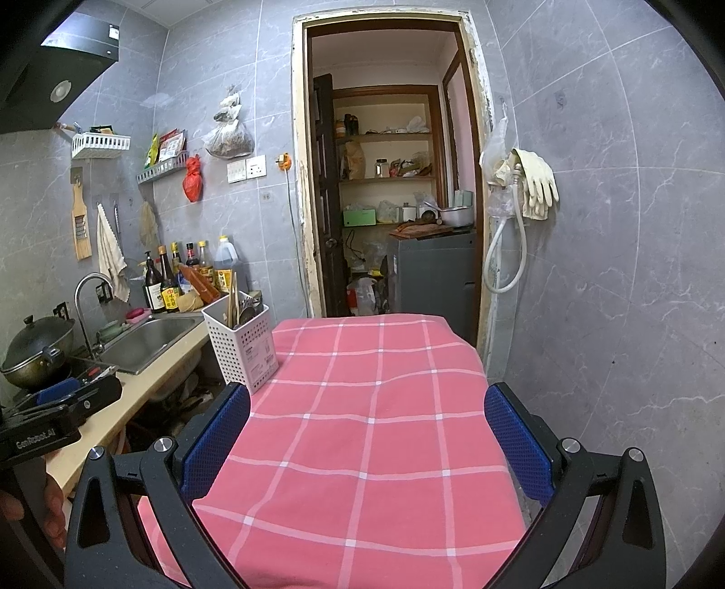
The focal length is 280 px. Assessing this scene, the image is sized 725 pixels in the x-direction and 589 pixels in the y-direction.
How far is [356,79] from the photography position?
173.7 centimetres

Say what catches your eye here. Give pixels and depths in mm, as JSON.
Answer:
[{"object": "worktop", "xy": [363, 453], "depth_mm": 334}]

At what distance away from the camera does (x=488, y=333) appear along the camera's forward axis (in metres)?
1.11

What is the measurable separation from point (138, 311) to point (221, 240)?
0.48 metres

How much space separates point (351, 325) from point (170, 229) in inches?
39.53

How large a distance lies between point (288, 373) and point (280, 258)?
626mm

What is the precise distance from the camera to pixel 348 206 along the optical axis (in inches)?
85.81

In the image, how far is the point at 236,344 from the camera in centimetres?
43.9

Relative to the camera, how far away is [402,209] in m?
2.10

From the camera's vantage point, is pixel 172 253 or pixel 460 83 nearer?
pixel 172 253

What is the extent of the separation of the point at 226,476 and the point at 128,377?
1.510 ft

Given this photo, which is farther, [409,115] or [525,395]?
[409,115]

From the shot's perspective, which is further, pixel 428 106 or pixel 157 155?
pixel 428 106

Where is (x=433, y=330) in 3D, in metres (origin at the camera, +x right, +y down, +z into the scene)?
(0.163, 0.057, 0.639)

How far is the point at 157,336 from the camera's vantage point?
0.87 m

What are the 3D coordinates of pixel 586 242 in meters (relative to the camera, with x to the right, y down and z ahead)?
(0.587, -0.168, 0.549)

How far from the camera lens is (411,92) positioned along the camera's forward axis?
5.728 ft

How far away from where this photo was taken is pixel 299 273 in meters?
1.07
